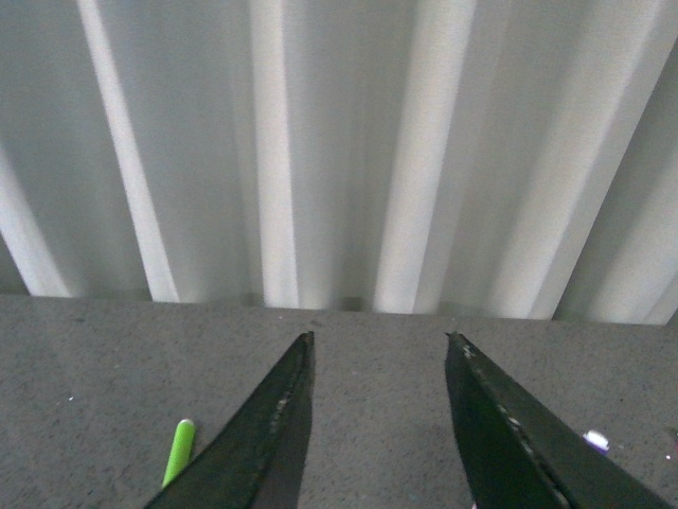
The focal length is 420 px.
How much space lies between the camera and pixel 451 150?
42.9cm

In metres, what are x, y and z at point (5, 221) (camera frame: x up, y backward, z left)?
(0.044, -0.466, 0.371)

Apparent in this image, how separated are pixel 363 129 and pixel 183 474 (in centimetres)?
43.0

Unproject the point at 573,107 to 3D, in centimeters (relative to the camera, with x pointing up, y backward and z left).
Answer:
(15.4, -42.0, -23.4)

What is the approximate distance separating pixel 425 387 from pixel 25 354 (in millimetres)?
429

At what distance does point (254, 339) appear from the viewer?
19.35 inches

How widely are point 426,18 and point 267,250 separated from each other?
29.2 centimetres

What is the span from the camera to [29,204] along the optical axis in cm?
45.8

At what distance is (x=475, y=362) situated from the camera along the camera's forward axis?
0.086 m

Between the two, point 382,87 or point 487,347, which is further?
point 487,347

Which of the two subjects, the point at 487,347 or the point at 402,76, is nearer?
the point at 402,76

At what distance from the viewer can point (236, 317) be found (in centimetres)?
52.2

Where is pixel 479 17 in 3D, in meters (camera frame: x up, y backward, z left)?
(0.212, -0.364, -0.121)

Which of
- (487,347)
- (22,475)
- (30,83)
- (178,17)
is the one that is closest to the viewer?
(22,475)

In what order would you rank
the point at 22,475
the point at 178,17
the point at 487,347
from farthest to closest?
the point at 487,347 > the point at 178,17 > the point at 22,475

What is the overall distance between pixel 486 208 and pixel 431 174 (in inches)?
4.44

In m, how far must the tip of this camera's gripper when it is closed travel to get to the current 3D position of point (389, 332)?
0.424

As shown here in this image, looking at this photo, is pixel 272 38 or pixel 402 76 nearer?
pixel 272 38

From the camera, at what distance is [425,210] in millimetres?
457

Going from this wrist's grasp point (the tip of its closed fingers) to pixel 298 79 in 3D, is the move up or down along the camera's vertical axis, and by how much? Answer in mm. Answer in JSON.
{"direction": "up", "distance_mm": 185}

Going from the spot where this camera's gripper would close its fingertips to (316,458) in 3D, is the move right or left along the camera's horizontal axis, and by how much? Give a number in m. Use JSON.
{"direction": "left", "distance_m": 0.029}

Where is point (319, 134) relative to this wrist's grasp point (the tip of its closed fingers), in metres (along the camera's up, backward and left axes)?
(0.147, -0.319, 0.029)

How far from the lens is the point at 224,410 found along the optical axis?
1.332 ft

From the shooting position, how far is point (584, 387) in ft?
1.510

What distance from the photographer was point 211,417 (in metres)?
0.398

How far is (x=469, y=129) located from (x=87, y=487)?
0.469 meters

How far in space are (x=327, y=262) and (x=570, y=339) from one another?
1.048 ft
